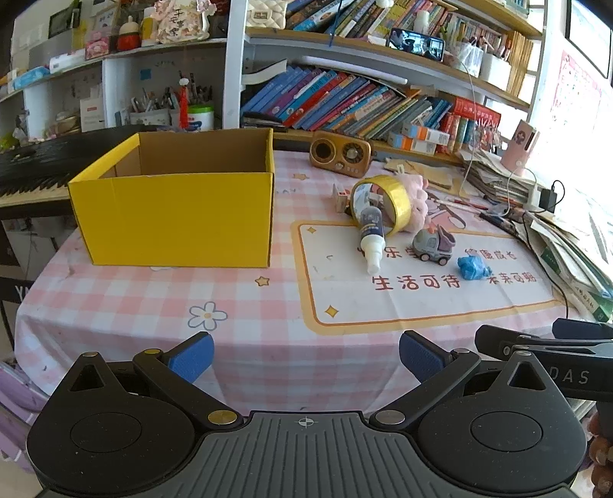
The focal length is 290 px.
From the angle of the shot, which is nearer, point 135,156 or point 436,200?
point 135,156

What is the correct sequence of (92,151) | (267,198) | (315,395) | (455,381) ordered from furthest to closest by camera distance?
1. (92,151)
2. (315,395)
3. (267,198)
4. (455,381)

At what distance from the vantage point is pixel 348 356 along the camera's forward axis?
0.276m

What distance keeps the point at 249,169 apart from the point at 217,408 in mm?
455

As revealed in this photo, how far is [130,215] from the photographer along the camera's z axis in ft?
0.877

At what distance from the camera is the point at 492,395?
6.0 cm

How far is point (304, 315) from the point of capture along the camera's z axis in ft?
0.959

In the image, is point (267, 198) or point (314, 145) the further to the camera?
point (314, 145)

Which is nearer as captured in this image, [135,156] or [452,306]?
[452,306]

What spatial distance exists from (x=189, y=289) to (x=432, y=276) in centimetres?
31.1

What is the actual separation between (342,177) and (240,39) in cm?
43.7

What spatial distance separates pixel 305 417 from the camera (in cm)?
6.1

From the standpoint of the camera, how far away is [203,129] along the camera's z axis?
0.718 m

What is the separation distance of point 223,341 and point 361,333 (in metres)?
0.136

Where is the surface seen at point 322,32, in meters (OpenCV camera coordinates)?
(0.040, -0.656, 0.611)

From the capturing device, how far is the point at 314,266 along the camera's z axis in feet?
1.166

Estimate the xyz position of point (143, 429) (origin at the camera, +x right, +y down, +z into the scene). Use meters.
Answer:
(-0.038, 0.038, 0.050)

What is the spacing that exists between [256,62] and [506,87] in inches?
32.57

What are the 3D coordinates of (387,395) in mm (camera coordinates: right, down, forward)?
(104, 170, 336)

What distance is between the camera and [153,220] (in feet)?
0.905

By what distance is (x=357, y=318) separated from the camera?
0.297 metres

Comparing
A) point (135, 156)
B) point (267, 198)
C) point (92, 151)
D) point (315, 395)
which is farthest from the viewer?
point (92, 151)

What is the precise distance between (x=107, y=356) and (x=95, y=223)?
6.02 inches
